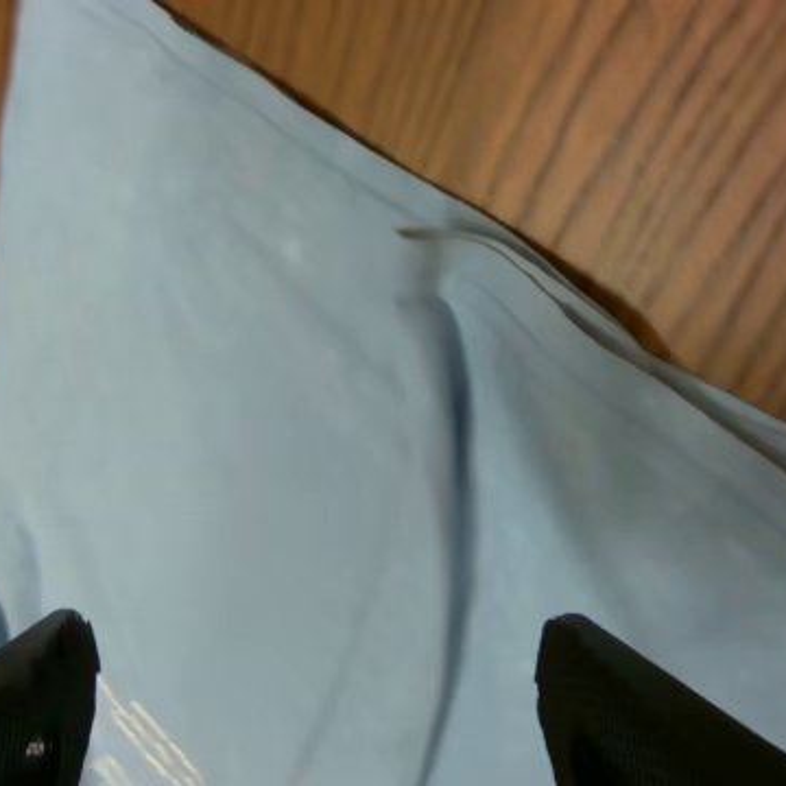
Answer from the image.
- end effector tip to the fabric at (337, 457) distance: 4.7 in.
